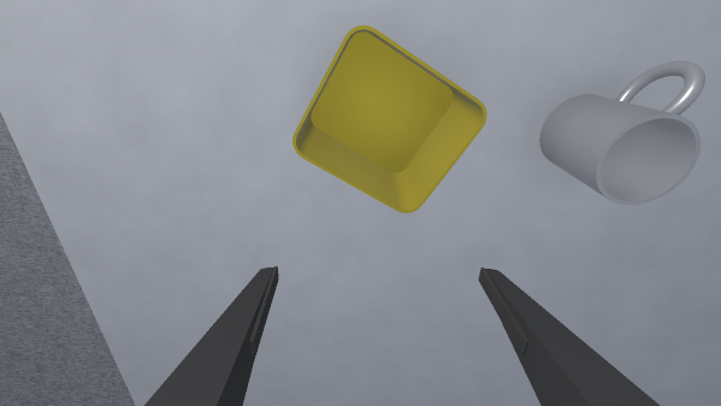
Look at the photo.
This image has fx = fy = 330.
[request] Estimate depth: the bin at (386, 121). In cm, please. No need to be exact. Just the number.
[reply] 31
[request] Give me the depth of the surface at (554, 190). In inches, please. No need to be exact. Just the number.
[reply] 13
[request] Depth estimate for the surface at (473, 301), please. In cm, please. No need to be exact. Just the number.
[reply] 41
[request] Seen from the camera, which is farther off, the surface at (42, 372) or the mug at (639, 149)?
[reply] surface at (42, 372)
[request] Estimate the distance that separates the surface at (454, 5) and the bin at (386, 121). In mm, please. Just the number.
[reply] 104
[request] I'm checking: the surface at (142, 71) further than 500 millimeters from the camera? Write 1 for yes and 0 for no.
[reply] 0
